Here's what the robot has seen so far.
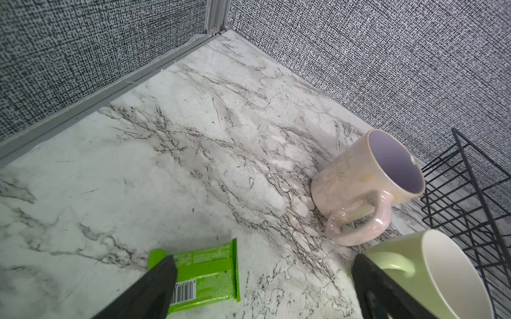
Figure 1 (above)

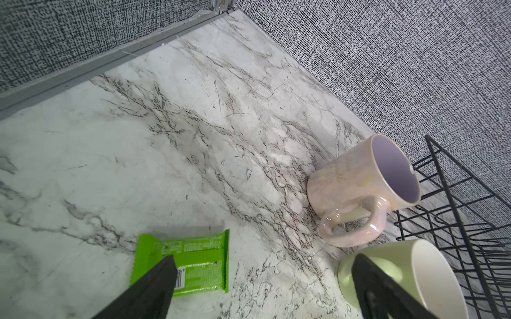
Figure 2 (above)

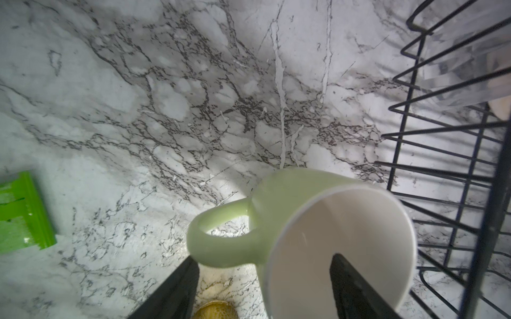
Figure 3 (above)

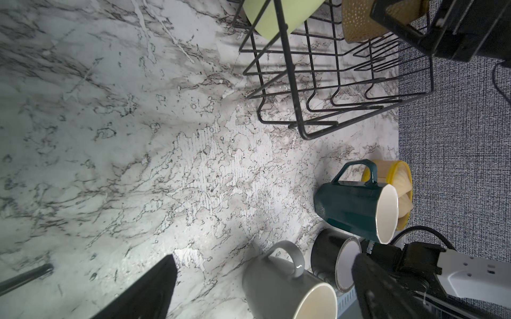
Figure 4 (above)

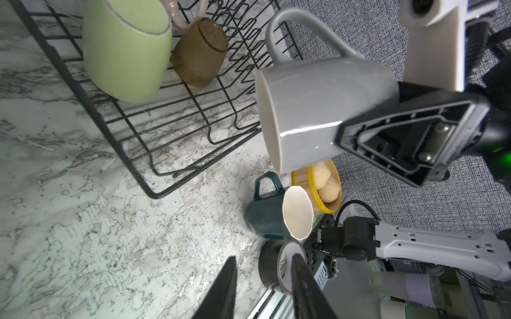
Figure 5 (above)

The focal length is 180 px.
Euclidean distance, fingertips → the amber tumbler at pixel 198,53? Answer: I estimate 280 mm.
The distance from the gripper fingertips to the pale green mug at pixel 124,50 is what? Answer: 221 mm in a straight line.
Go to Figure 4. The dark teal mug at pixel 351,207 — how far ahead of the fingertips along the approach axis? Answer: Around 151 mm forward.
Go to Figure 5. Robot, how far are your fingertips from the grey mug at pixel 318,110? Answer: Around 94 mm, I'd say.
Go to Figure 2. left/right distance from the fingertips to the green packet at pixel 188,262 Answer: 67 mm to the left or so.
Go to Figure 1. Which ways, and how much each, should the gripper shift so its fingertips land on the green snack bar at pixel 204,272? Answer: It needs 54 mm to the left, 75 mm down and 47 mm forward.
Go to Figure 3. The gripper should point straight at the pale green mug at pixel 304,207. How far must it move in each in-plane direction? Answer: Correction is 18 mm to the right and 39 mm up.
